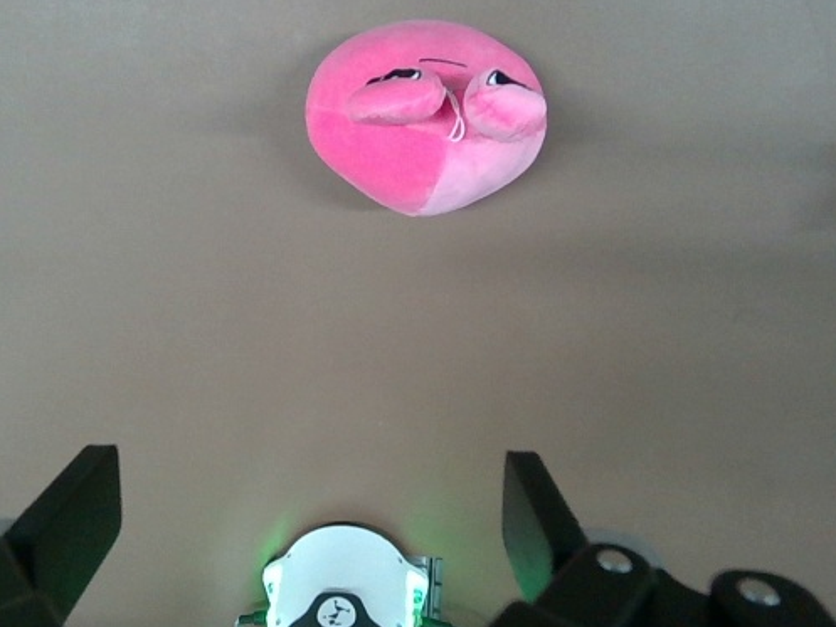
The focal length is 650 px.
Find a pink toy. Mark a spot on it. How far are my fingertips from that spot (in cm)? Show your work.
Where the fingertips would meet: at (312, 492), depth ~ 16.4 cm
Pink toy: at (423, 116), depth ~ 40.8 cm
Forward = object depth - fingertip depth = 40.8 - 16.4 = 24.4 cm
Right of the fingertips ~ 5.4 cm
Down from the fingertips ~ -14.3 cm
Distance = sqrt(forward**2 + right**2 + down**2) = sqrt(24.4**2 + 5.4**2 + (-14.3)**2) = 28.8 cm
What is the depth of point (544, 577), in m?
0.117
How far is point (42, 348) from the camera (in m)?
0.670
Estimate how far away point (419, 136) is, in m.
0.435
